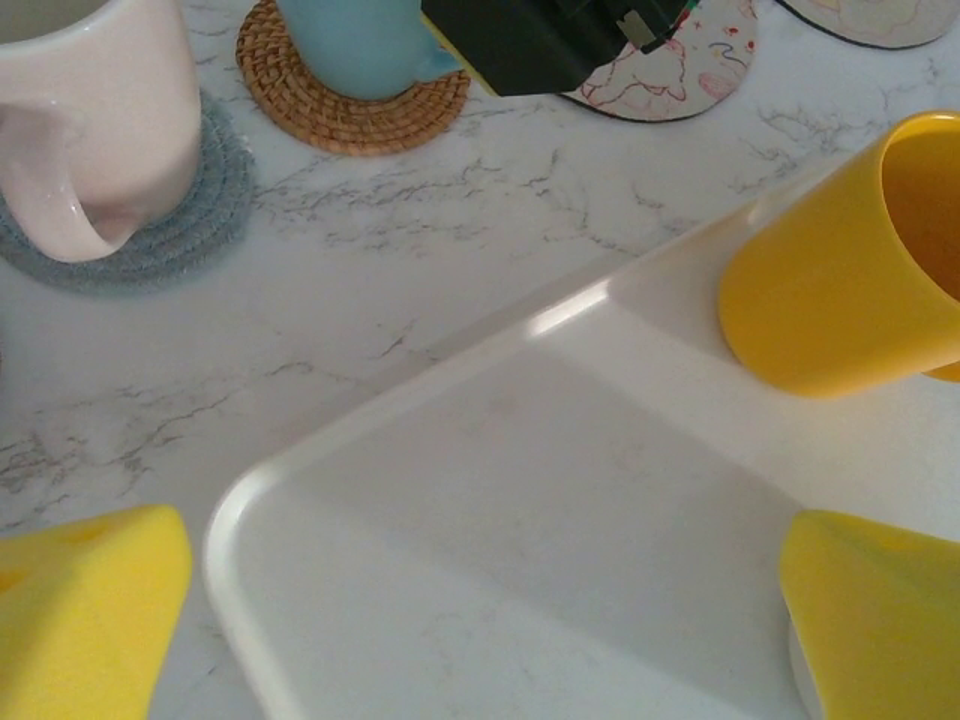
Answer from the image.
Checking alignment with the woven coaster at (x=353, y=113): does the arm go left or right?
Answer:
Left, judging by the image.
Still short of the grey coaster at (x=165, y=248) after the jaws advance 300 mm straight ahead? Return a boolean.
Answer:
False
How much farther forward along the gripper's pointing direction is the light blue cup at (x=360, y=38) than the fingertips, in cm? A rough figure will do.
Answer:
Estimated 19 cm.
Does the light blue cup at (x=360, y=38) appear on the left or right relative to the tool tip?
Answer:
Pretty sure it's left.
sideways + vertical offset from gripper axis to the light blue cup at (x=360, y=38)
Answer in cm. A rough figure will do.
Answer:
Move 5 cm left and 7 cm up.
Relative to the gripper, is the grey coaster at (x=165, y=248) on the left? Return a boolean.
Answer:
True
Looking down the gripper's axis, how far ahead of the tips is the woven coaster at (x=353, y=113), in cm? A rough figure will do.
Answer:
Looks like 22 cm.
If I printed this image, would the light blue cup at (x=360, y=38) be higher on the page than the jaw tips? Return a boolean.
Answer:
True.
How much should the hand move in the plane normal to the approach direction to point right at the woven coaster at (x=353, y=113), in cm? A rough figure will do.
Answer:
Shift 6 cm left and 4 cm up.
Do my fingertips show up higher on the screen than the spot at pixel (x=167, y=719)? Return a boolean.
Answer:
True.
